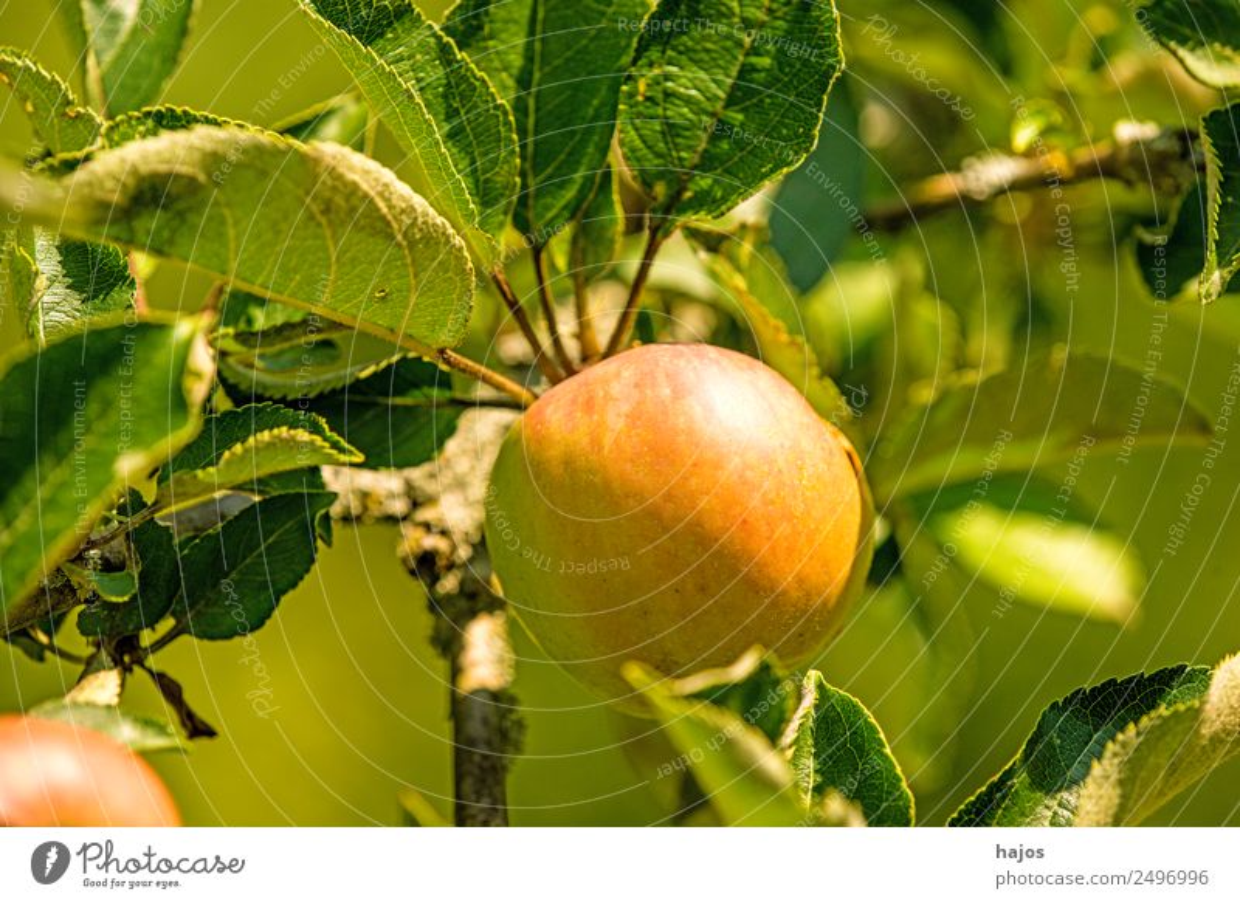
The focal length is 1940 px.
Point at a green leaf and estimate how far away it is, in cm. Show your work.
Pixel: (1033, 423)
Endpoints: (871, 457), (1184, 395)
Apparent size = sqrt((1184 - 871)^2 + (457 - 395)^2) = 319 px
Real size: about 6.6 cm
Depth = focal length * real size / apparent size = 1940 * 6.6 / 319 = 40.1 cm
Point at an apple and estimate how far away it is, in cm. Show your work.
Pixel: (675, 518)
Endpoints: (485, 521), (870, 511)
Apparent size = sqrt((870 - 485)^2 + (521 - 511)^2) = 385 px
Real size: about 6.5 cm
Depth = focal length * real size / apparent size = 1940 * 6.5 / 385 = 32.8 cm
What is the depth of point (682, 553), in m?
0.321
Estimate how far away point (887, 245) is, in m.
0.474
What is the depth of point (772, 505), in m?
0.327
